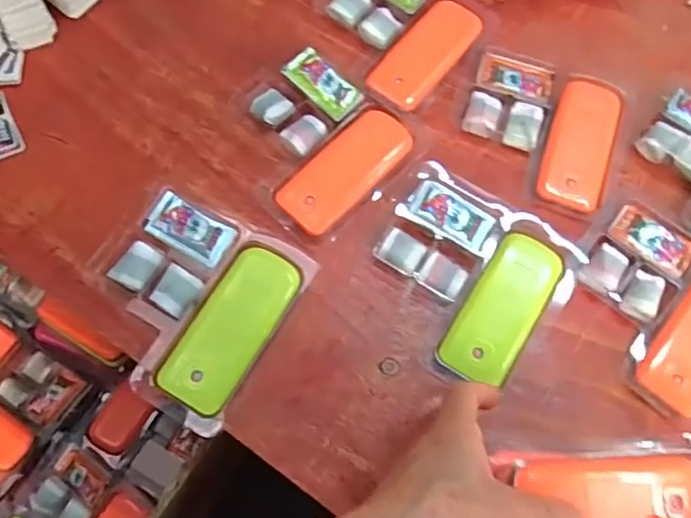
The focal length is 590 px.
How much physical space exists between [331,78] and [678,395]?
318 mm

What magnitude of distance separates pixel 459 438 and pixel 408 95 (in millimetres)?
263

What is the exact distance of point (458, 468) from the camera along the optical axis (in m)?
0.258

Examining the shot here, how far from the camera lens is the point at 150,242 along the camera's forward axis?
0.380 meters

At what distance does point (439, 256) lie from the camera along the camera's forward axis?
0.394 m

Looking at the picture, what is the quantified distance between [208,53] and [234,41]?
2.3cm

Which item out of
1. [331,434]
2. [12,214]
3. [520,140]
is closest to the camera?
[331,434]

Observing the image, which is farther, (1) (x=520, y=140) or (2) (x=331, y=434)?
(1) (x=520, y=140)

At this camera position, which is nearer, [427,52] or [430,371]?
[430,371]

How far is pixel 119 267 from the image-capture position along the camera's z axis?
1.219 feet

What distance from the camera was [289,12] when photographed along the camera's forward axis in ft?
1.574

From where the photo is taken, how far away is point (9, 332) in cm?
64.3

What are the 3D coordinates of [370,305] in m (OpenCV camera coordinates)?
(0.017, 0.031, 0.392)

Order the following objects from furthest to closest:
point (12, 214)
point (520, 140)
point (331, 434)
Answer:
point (520, 140)
point (12, 214)
point (331, 434)

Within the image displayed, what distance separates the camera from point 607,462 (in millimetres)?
311

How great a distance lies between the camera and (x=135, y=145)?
16.62 inches

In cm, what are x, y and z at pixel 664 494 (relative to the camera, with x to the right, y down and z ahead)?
(16.5, 12.1, 30.5)

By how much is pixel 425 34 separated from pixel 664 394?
12.14 inches

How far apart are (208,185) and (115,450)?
32.8 cm

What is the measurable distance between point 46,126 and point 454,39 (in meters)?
0.308

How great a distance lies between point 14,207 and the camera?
0.399 metres

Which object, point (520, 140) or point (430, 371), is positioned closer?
point (430, 371)

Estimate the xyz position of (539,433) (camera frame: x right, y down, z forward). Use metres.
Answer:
(0.121, 0.109, 0.368)
